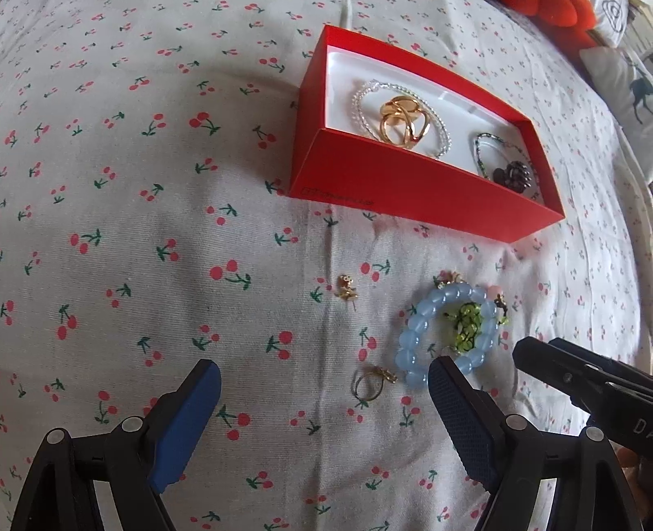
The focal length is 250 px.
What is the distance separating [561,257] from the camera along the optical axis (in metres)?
0.22

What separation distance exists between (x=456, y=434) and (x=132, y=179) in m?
0.18

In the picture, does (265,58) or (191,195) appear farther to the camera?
(265,58)

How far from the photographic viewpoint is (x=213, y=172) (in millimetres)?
141

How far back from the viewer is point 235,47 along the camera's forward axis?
0.543 feet

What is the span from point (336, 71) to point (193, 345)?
0.17 meters

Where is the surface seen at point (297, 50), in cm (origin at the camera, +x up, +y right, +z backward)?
(17.1, -2.3, -18.1)

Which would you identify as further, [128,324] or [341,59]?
[341,59]

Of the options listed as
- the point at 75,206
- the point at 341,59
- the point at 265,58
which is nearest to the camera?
the point at 75,206

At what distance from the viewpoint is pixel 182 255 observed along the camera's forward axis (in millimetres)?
129

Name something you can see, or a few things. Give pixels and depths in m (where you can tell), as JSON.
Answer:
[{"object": "tiny gold stud earring", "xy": [347, 288], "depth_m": 0.154}, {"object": "open red box", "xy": [420, 192], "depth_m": 0.148}, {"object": "green beaded charm", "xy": [469, 327], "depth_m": 0.169}, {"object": "cream cherry-print sheet", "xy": [123, 245], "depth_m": 0.120}, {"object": "pale blue bead bracelet", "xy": [441, 327]}, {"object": "thin ring", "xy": [369, 384]}]

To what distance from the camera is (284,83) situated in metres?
0.17

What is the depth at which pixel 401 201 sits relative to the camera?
0.520ft

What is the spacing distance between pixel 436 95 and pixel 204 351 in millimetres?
211

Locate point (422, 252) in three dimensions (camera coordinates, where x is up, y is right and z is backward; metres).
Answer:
(0.013, 0.058, -0.175)

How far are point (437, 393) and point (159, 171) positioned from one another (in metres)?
0.17

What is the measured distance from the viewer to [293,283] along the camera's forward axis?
145mm

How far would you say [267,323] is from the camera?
0.14 metres
